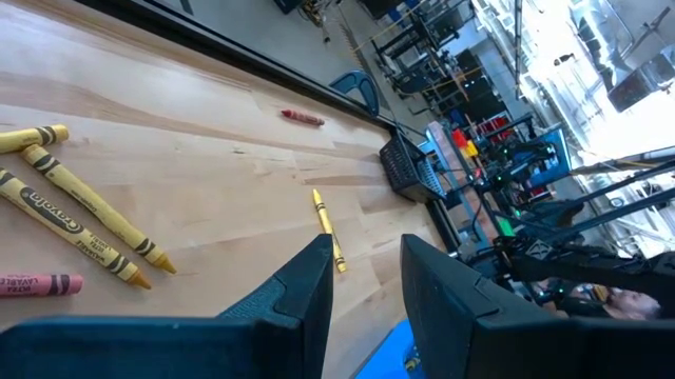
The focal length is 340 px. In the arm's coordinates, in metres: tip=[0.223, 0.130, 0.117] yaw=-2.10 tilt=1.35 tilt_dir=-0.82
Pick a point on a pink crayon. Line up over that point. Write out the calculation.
Pink crayon: at (19, 284)
Where the gripper would land: (142, 363)
Gap right in the image ≈ -0.062 m
Gap up in the image ≈ 0.009 m
Image right, in the arm's axes = (cos(yaw), sin(yaw)) = (cos(-2.10), sin(-2.10)) = (-0.505, -0.863)
Image up, in the arm's axes = (-sin(yaw), cos(yaw)) = (0.863, -0.505)
Move = gap right × image right + gap up × image up = -0.062 × (-0.505, -0.863) + 0.009 × (0.863, -0.505) = (0.039, 0.049) m
Goal = tip + move = (0.223, 0.130) + (0.039, 0.049) = (0.262, 0.179) m
Distance to move = √(0.039² + 0.049²) = 0.063 m
Lined up already (within 0.02 m)? 0.063 ≥ 0.02, so no
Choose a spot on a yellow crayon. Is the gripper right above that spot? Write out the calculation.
Yellow crayon: at (36, 156)
Where the gripper would land: (142, 363)
Gap right in the image ≈ -0.093 m
Gap up in the image ≈ 0.065 m
Image right, in the arm's axes = (cos(yaw), sin(yaw)) = (cos(-2.10), sin(-2.10)) = (-0.505, -0.863)
Image up, in the arm's axes = (-sin(yaw), cos(yaw)) = (0.863, -0.505)
Move = gap right × image right + gap up × image up = -0.093 × (-0.505, -0.863) + 0.065 × (0.863, -0.505) = (0.103, 0.047) m
Goal = tip + move = (0.223, 0.130) + (0.103, 0.047) = (0.326, 0.177) m
Distance to move = √(0.103² + 0.047²) = 0.113 m
Lined up (within 0.02 m)? 0.113 ≥ 0.02, so no
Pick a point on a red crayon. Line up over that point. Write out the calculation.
Red crayon: at (303, 117)
Where the gripper would land: (142, 363)
Gap right in the image ≈ 0.063 m
Gap up in the image ≈ 0.323 m
Image right, in the arm's axes = (cos(yaw), sin(yaw)) = (cos(-2.10), sin(-2.10)) = (-0.505, -0.863)
Image up, in the arm's axes = (-sin(yaw), cos(yaw)) = (0.863, -0.505)
Move = gap right × image right + gap up × image up = 0.063 × (-0.505, -0.863) + 0.323 × (0.863, -0.505) = (0.247, -0.217) m
Goal = tip + move = (0.223, 0.130) + (0.247, -0.217) = (0.470, -0.087) m
Distance to move = √(0.247² + (-0.217)²) = 0.329 m
Lined up already (within 0.02 m)? 0.329 ≥ 0.02, so no
